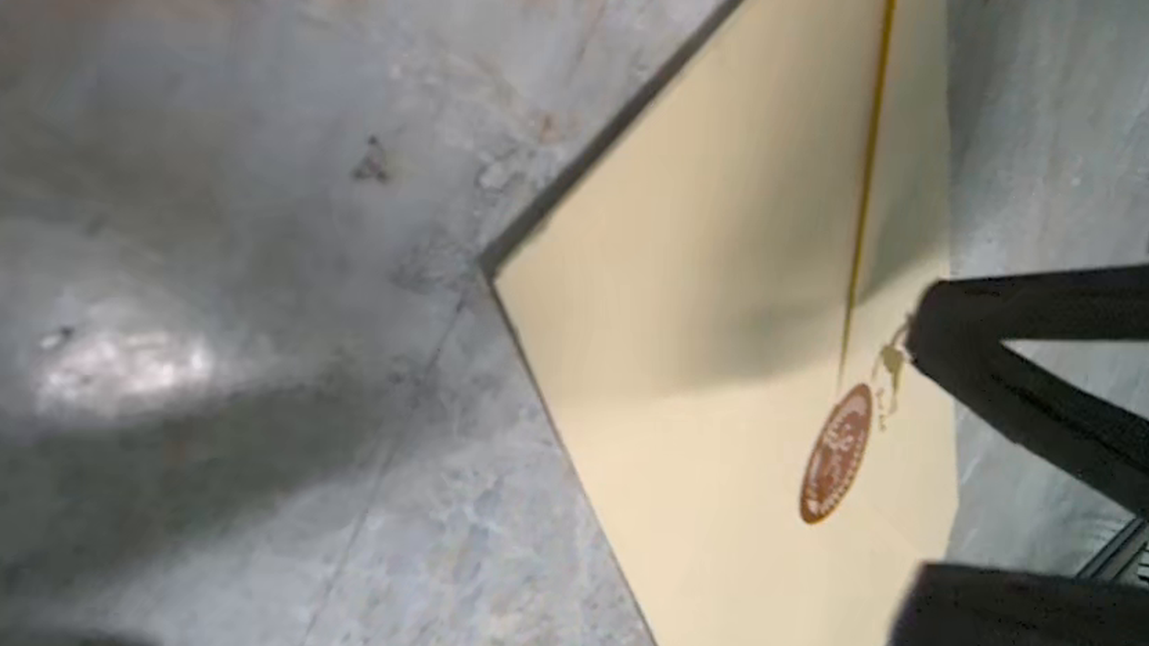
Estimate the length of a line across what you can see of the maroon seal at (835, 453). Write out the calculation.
Actual span ≈ 3.1 cm
Edge pixels: (813, 523), (859, 384)
Span in pixels = sqrt((859 - 813)^2 + (523 - 384)^2) = 146 px
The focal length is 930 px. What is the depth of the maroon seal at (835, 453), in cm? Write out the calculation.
Distance = focal length * actual span / span in pixels = 930 * 3.1 / 146 = 19.7 cm
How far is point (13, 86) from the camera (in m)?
0.070
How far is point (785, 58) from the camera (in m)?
0.142
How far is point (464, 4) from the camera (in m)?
0.097
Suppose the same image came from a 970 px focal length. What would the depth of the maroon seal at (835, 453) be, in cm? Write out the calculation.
Distance = focal length * actual span / span in pixels = 970 * 3.1 / 146 = 20.6 cm
